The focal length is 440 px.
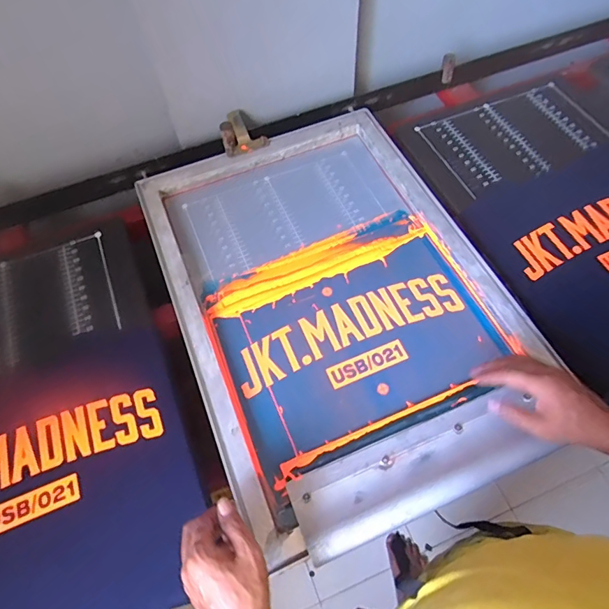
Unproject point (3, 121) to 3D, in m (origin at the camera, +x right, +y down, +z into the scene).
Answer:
(-0.529, -0.321, 0.781)

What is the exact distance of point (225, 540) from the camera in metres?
0.43

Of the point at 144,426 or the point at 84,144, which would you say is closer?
the point at 144,426

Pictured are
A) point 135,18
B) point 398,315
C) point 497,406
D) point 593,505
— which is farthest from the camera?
point 593,505

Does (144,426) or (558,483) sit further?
(558,483)

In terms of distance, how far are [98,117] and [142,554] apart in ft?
2.42

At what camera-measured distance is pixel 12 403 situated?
24.65 inches

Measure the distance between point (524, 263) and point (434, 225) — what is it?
0.16 m

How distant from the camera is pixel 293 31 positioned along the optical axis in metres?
0.81

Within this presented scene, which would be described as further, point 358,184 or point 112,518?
point 358,184

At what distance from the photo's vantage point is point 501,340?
636 mm

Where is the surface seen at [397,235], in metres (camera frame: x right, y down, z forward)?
(0.155, -0.115, 0.744)

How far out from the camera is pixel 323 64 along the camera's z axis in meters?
0.85

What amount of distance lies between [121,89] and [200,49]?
0.536ft

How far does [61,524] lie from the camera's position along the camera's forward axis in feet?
1.83

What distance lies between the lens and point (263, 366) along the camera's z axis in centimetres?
63.9

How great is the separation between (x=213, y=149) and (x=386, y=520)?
697 millimetres

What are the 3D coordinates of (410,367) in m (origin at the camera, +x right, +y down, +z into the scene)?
(0.150, 0.090, 0.630)

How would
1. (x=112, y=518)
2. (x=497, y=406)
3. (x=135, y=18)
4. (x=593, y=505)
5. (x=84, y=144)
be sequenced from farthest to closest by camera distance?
(x=593, y=505), (x=84, y=144), (x=135, y=18), (x=112, y=518), (x=497, y=406)

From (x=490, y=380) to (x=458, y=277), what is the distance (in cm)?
21.0

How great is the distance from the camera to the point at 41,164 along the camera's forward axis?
83.8cm

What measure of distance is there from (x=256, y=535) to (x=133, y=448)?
20.5cm

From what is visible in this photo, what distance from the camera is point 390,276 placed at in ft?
2.32
